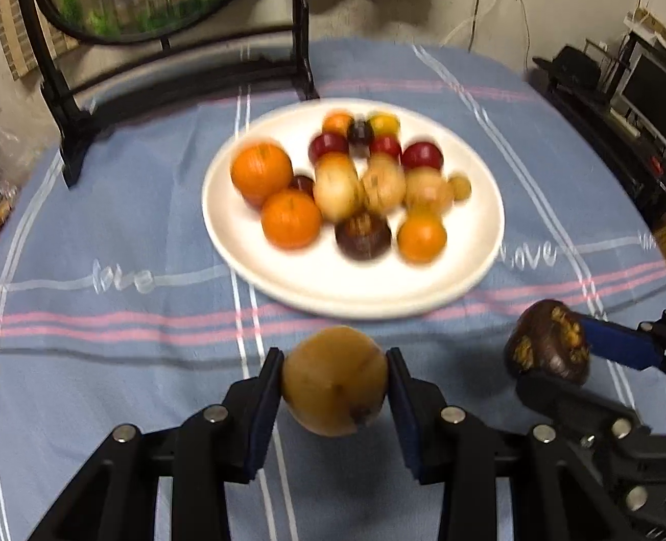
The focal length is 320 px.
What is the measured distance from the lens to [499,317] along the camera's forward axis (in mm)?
219

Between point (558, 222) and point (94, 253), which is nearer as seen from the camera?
point (94, 253)

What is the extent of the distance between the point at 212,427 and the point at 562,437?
0.312ft

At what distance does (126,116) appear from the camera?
0.326 metres

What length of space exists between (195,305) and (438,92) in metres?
0.406

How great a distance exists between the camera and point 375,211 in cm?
23.7

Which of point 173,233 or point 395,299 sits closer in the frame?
point 395,299

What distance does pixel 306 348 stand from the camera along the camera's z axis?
0.357 ft

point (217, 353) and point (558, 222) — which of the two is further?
point (558, 222)

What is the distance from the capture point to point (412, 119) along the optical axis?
12.06 inches

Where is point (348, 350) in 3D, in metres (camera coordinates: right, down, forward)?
(0.005, 0.027, 0.104)

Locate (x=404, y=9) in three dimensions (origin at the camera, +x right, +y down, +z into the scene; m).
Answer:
(0.236, -0.864, 0.751)

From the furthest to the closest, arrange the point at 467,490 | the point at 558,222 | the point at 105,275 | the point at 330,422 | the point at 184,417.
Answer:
the point at 558,222 → the point at 105,275 → the point at 184,417 → the point at 330,422 → the point at 467,490

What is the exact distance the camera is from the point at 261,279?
19.4 cm

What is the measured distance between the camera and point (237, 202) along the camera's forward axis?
25.6 cm

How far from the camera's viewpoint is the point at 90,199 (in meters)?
0.275

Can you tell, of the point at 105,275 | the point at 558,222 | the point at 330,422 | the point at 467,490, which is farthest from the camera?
the point at 558,222

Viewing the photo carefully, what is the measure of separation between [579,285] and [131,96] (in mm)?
569

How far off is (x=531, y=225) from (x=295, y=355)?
0.273m

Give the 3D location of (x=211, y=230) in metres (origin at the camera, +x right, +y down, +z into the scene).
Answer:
(-0.088, -0.029, 0.214)

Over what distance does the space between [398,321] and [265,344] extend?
94 millimetres

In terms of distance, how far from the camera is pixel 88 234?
24.8 cm

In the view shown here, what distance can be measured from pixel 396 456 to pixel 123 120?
49.5 cm
